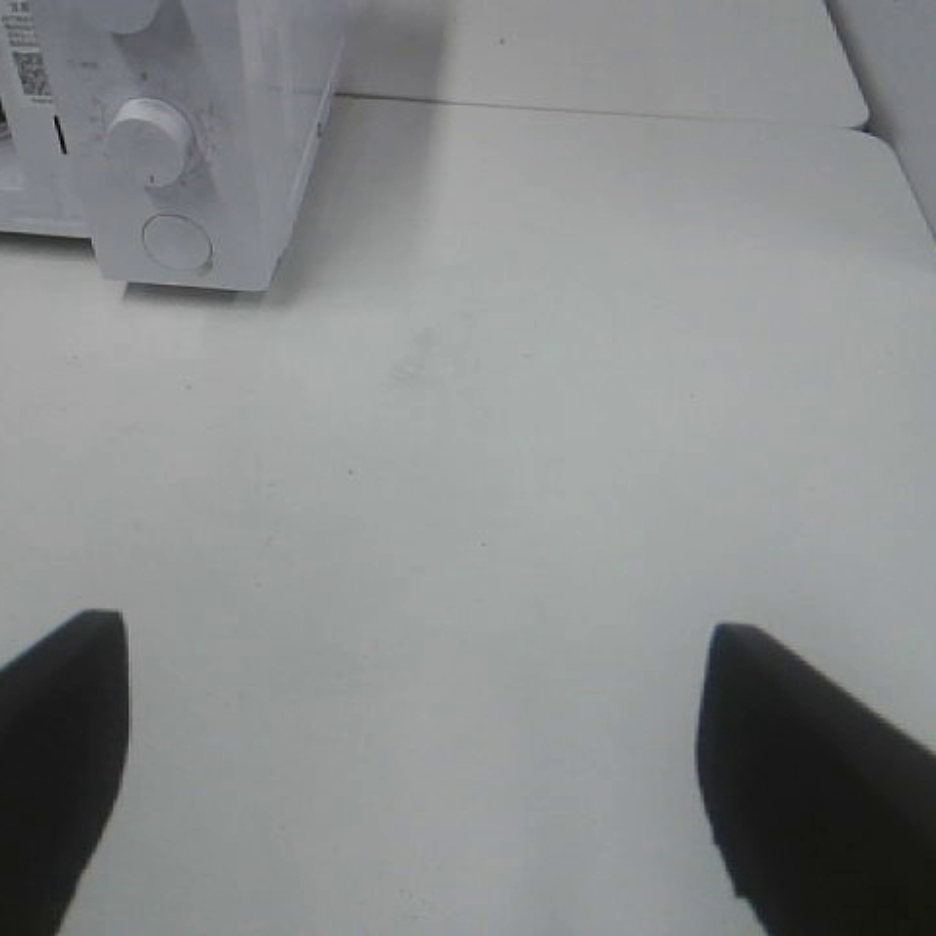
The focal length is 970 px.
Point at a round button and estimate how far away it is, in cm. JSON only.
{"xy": [149, 137], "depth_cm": 44.8}
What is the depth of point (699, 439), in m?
0.490
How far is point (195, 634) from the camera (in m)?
0.409
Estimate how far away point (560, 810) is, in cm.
36.4
